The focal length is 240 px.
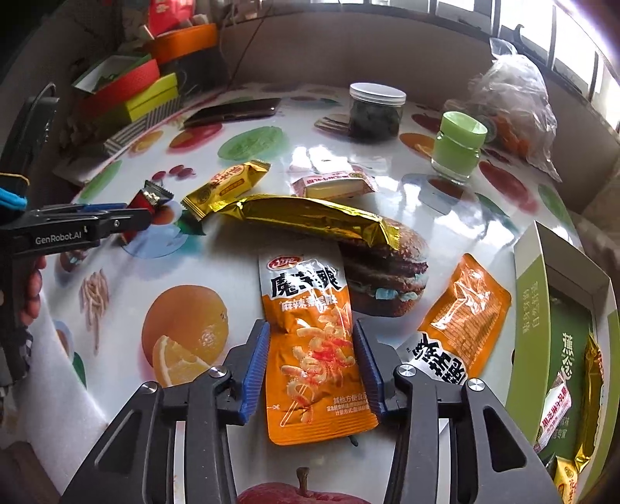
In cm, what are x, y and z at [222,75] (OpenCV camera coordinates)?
(-23.8, -51.5, 46.9)

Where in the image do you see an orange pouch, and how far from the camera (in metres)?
[314, 349], 0.107 metres

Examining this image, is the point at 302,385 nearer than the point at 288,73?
Yes

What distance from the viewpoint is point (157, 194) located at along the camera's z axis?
18.6 centimetres

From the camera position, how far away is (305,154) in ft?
0.756

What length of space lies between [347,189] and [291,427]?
0.162 metres

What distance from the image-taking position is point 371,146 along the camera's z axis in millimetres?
241

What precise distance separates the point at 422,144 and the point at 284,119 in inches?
7.52

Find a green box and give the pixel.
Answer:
(531,310)

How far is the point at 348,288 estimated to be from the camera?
0.141 m

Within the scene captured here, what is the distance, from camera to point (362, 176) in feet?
0.590

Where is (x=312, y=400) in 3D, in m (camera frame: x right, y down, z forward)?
(0.001, 0.060, 0.092)

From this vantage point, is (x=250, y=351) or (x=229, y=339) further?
(x=229, y=339)

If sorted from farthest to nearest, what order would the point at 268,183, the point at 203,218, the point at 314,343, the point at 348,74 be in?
the point at 348,74
the point at 268,183
the point at 203,218
the point at 314,343

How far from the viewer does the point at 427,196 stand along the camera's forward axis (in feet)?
0.626

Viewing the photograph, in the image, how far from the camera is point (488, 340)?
11.1 centimetres

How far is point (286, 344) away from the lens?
0.362 feet

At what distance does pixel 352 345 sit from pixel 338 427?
4.0cm

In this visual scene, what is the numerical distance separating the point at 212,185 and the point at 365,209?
0.127 metres
